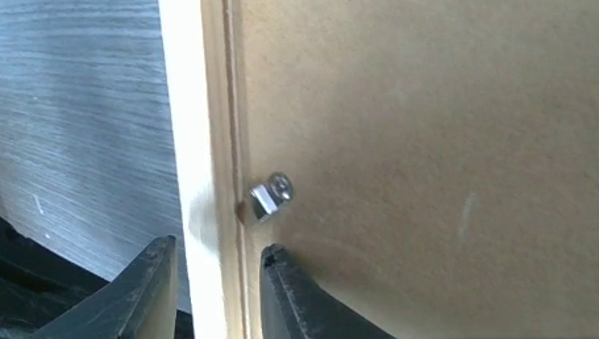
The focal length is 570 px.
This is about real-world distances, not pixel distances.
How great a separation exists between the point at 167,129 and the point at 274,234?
5.7cm

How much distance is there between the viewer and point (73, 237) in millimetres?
256

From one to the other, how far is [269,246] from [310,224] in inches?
0.50

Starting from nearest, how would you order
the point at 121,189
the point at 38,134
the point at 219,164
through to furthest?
the point at 219,164
the point at 121,189
the point at 38,134

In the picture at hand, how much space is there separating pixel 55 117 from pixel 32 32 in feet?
0.115

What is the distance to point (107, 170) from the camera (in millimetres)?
213

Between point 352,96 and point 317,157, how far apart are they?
0.017 metres

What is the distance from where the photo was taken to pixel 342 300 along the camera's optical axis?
0.137 meters

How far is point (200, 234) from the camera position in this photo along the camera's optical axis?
0.154 m

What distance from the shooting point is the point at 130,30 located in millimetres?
175

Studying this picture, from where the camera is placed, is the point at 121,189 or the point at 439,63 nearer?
the point at 439,63

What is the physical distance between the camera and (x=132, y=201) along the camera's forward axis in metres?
0.210

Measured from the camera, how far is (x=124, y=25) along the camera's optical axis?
0.576 ft

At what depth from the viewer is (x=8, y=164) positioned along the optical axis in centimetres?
27.9

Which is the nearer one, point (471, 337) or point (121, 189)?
point (471, 337)

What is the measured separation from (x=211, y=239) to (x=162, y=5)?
61 mm

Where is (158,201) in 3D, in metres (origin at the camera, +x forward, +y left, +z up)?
(0.197, 0.050, -0.011)

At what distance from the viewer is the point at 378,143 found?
11.7cm

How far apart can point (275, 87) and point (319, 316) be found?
56 millimetres

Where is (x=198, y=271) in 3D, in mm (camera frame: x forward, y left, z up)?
(160, 29, -29)

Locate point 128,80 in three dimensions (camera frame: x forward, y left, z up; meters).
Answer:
(0.184, 0.057, 0.030)

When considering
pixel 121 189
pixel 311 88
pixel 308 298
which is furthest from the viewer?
pixel 121 189

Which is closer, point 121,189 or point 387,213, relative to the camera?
point 387,213
